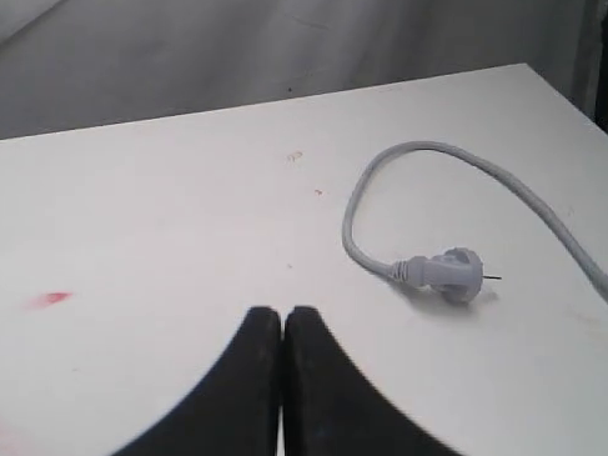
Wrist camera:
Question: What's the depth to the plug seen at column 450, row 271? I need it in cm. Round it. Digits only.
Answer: 39

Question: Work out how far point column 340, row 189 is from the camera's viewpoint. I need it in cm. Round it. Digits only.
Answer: 53

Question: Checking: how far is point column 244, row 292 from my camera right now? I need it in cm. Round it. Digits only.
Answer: 44

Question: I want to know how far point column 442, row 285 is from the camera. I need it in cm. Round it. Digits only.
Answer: 39

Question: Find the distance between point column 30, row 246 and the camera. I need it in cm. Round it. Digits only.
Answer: 50

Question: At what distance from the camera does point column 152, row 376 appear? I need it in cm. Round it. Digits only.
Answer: 38

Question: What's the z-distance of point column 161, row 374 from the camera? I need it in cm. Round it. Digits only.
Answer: 38

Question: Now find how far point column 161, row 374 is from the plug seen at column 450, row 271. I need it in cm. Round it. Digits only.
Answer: 19

